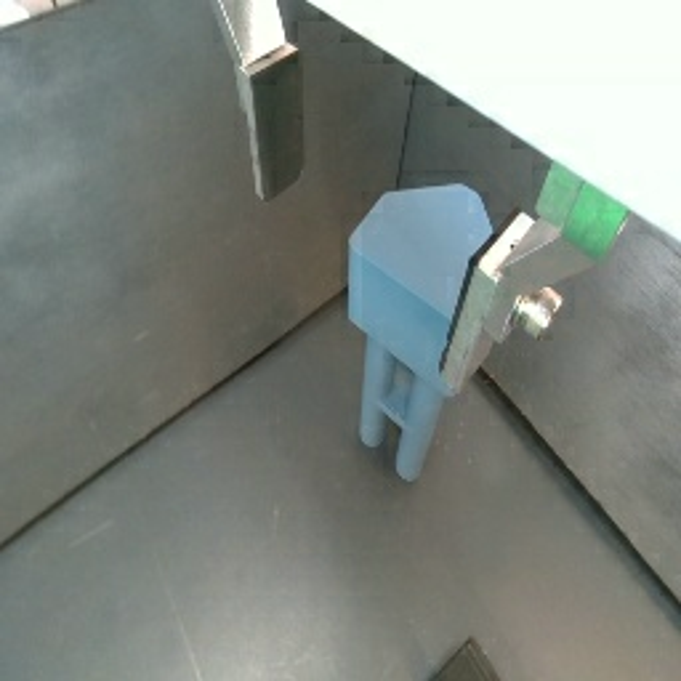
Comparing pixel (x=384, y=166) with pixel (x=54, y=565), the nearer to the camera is pixel (x=54, y=565).
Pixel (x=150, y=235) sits 28.9 cm from the camera.
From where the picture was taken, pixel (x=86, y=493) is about 29.2 cm away.
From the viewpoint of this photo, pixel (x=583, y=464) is 27.7 cm away.
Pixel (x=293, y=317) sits 34.2 cm from the camera.
